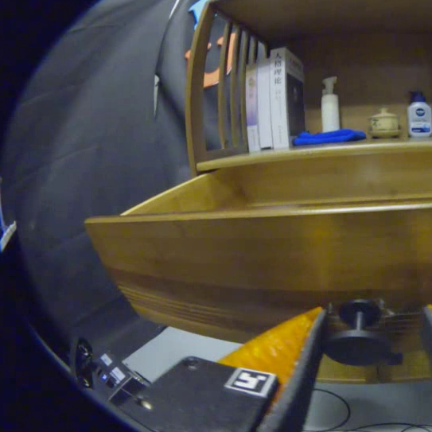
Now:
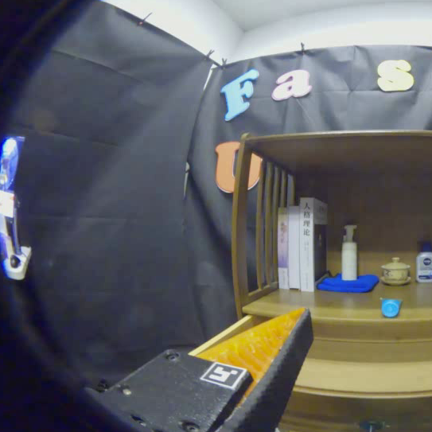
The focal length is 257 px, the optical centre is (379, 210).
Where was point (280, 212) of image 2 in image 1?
[248, 68]
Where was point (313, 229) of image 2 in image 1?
[286, 79]
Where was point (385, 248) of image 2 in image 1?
[371, 102]
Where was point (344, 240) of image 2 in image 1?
[323, 94]
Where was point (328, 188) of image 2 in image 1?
[304, 51]
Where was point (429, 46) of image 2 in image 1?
out of view
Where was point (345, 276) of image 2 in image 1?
[326, 129]
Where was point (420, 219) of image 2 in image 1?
[409, 74]
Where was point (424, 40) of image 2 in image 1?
out of view
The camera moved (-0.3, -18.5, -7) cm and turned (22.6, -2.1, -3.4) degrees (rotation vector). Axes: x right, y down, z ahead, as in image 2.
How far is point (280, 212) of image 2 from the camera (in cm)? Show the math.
In image 1: (248, 68)
Lens distortion: too large to triangulate
Depth ≈ 61.7 cm
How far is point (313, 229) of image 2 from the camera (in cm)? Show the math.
In image 1: (286, 79)
Lens distortion: too large to triangulate
Depth ≈ 62.0 cm
